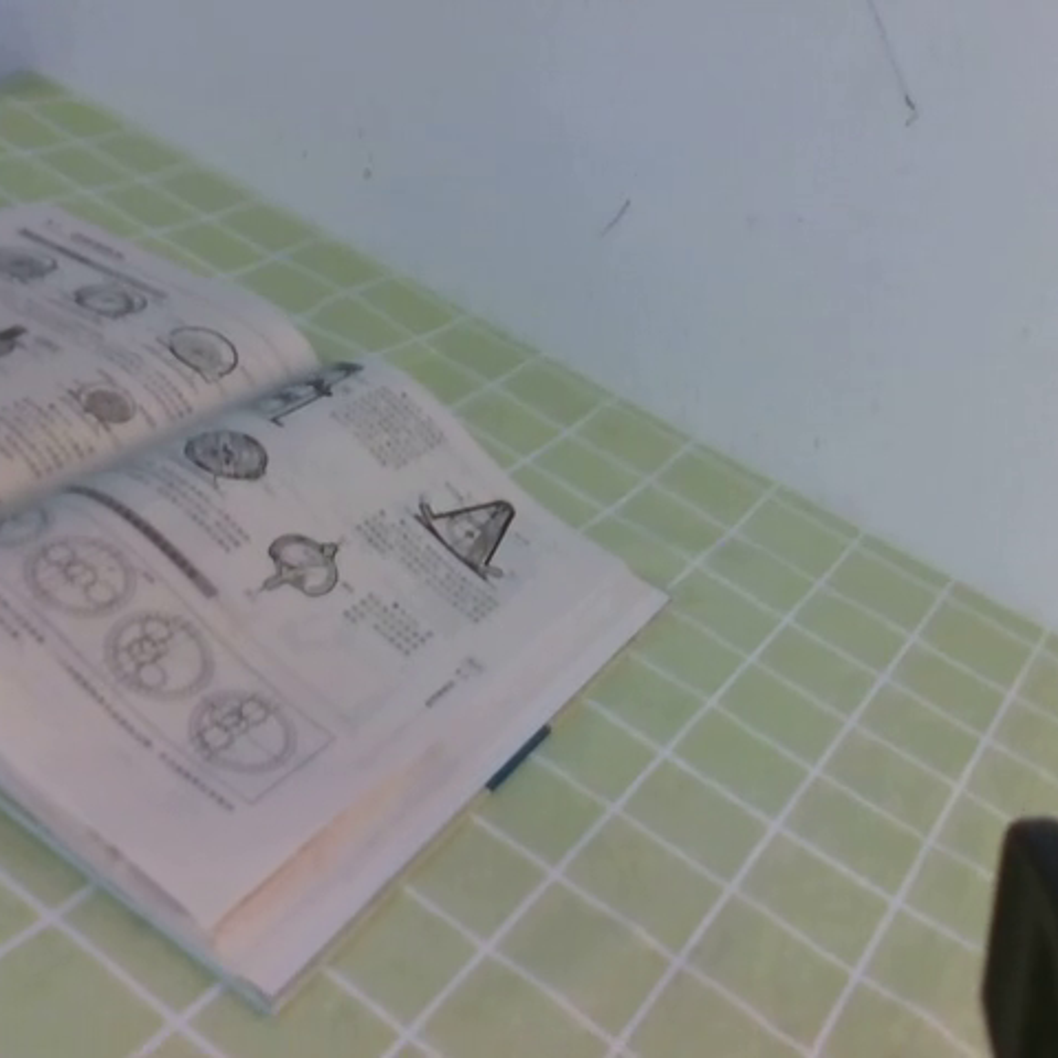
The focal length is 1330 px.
the diagram at (157, 651) width across (m):
0.032
estimated depth of the book at (210, 596) (m):
0.455
